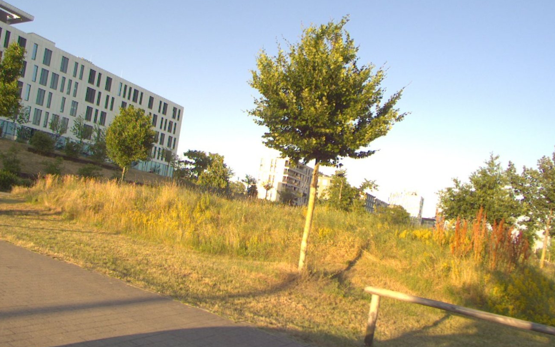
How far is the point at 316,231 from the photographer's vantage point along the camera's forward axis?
12418 mm

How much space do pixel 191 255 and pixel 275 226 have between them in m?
3.42

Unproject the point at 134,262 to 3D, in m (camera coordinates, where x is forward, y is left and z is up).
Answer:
(8.41, 2.93, -1.75)

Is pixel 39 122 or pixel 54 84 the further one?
pixel 54 84

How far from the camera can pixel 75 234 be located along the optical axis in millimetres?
11765

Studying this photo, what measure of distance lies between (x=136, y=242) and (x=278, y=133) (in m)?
5.90

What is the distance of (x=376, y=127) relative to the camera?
29.0 feet

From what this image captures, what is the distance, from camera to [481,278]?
348 inches

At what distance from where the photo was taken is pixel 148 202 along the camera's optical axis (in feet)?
56.3

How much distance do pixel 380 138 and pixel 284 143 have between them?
6.47 ft

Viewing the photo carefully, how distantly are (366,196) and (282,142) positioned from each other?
1619 centimetres

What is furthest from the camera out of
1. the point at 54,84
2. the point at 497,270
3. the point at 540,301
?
the point at 54,84

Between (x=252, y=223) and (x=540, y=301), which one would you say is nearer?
(x=540, y=301)

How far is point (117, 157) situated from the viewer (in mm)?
22195

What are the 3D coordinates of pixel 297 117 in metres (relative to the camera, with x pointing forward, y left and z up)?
(8.09, -0.37, 1.00)

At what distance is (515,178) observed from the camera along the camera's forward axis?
22.6 m

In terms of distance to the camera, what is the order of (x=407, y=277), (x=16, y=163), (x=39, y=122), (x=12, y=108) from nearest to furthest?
(x=407, y=277) → (x=12, y=108) → (x=16, y=163) → (x=39, y=122)

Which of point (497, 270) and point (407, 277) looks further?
point (497, 270)

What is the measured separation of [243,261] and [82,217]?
721 centimetres

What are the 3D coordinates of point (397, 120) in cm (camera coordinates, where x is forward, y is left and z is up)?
(888, -245, 104)

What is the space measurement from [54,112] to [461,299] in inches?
3206

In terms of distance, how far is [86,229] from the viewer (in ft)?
45.3

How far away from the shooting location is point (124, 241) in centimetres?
1211
